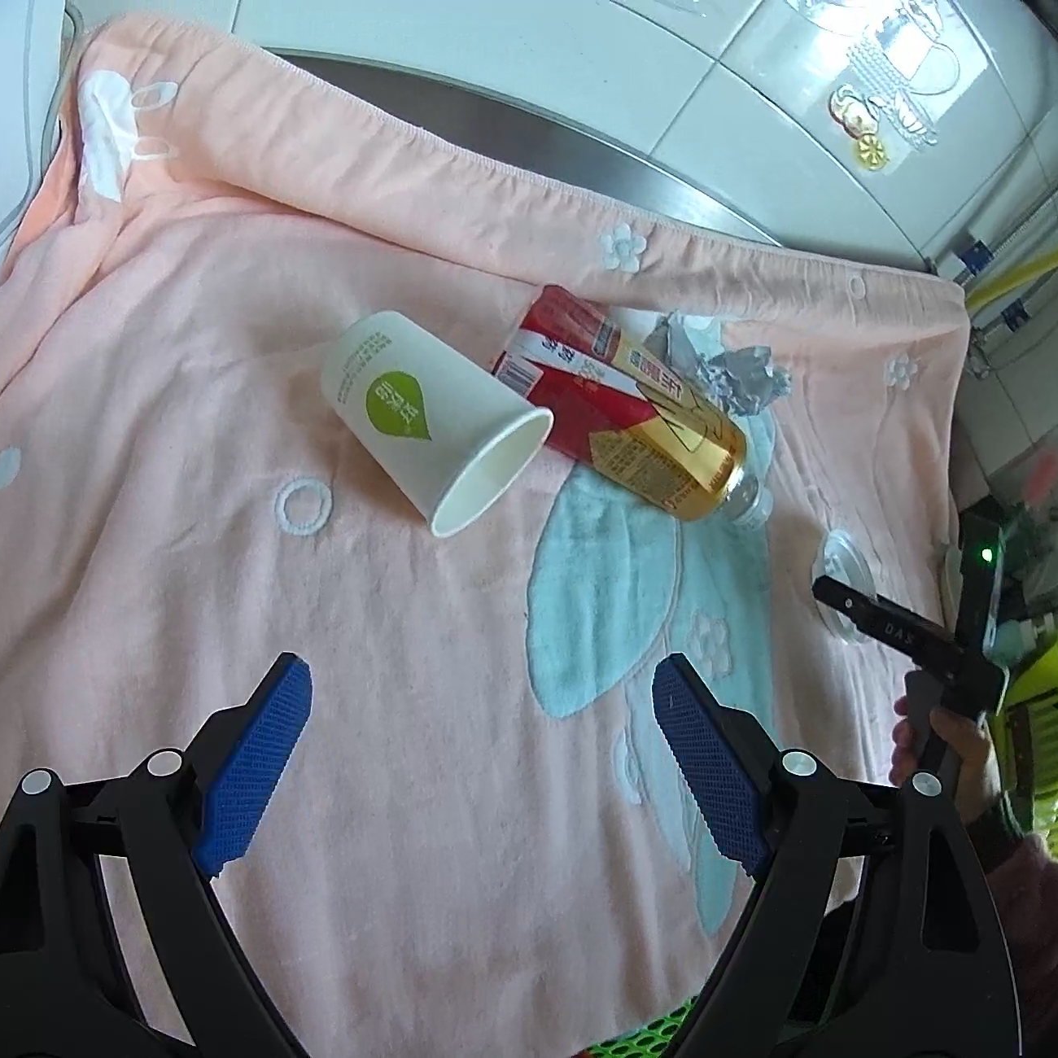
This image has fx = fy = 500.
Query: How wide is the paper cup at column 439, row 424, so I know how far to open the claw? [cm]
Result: 5.3 cm
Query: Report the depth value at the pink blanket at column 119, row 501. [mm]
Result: 167 mm
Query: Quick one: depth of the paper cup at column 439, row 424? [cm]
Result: 17.5 cm
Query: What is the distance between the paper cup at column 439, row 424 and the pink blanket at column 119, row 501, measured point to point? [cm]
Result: 13.7 cm
